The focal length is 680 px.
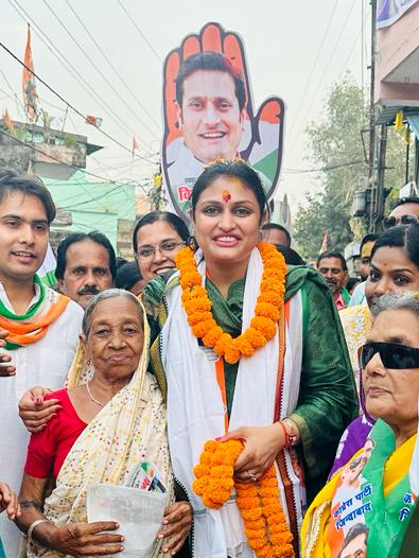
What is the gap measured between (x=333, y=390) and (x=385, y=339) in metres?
0.72

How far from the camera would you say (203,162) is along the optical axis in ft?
12.8

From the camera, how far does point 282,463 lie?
2.27 meters

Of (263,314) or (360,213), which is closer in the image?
(263,314)

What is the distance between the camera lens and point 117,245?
26236 millimetres

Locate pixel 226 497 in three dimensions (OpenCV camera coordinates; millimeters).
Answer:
(55, 693, 2112)

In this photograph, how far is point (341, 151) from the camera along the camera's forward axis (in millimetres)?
29017

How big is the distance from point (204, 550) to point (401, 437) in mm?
910

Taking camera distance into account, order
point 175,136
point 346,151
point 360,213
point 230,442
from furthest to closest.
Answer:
point 346,151
point 360,213
point 175,136
point 230,442

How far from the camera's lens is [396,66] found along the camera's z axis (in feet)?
28.7

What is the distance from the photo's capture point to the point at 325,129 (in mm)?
29900

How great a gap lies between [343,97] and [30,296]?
96.2ft

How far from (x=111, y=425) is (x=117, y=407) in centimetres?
7

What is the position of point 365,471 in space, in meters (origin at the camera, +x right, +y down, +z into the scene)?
(0.37, 0.45, 1.58)

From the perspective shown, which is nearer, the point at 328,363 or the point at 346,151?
the point at 328,363

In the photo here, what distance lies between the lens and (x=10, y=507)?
199 centimetres

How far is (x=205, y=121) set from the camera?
3848 millimetres

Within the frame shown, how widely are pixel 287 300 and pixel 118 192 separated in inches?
1020

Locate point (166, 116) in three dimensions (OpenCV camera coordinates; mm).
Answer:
(-246, -897, 3983)

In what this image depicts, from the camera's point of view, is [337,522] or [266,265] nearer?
[337,522]

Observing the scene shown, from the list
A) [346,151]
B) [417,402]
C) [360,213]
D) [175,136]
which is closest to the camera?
[417,402]

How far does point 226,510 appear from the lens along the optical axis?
7.23 feet

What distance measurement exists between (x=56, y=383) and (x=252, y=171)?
1125mm
